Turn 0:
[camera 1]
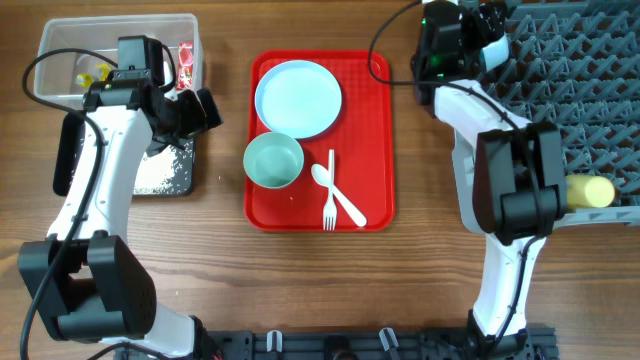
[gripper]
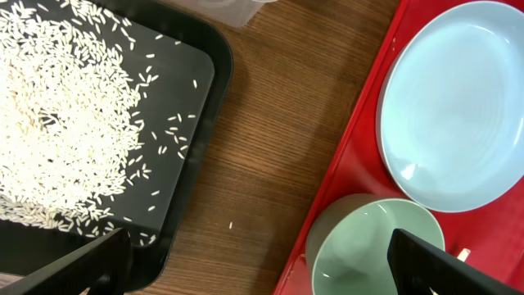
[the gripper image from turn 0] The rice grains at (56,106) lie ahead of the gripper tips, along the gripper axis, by 105 millimeters.
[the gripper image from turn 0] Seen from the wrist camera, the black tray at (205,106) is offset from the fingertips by 44 millimeters left.
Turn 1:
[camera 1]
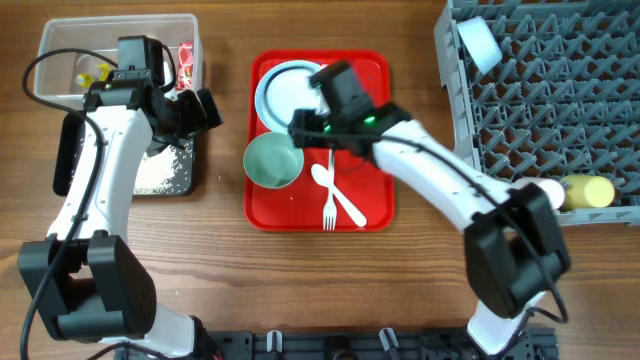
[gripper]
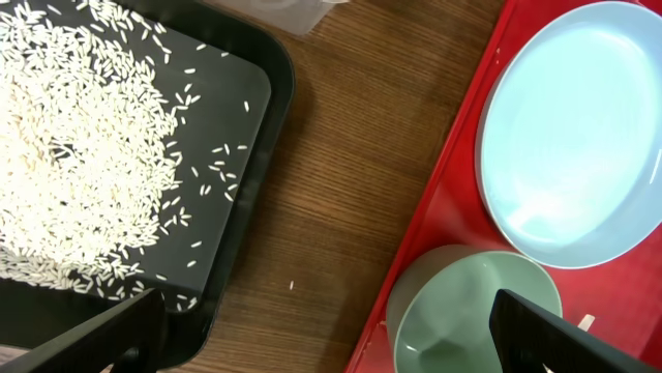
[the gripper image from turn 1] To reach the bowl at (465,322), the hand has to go right.
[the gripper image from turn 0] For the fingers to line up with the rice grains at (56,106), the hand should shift 142 millimeters left.
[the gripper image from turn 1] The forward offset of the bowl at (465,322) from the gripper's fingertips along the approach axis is 117 millimeters.
